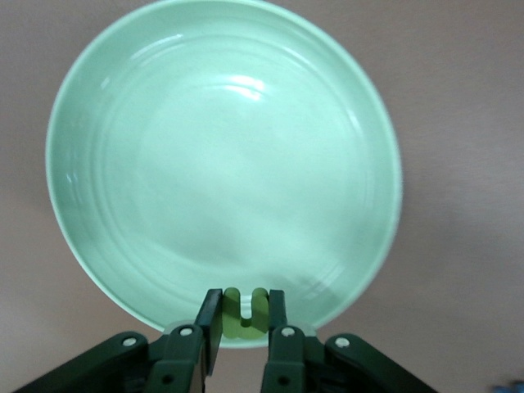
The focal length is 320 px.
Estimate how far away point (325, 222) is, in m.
0.194
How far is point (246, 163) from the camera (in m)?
0.191
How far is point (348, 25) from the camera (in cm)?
16.9
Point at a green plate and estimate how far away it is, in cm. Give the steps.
Position in the image: (221, 164)
Opposite edges: (46, 164), (400, 166)
Apparent size = sqrt((400 - 46)^2 + (166 - 164)^2) = 354 px
True size: about 19.4 cm
Distance from the camera = focal length * true size / apparent size = 320 * 19.4 / 354 = 17.5 cm
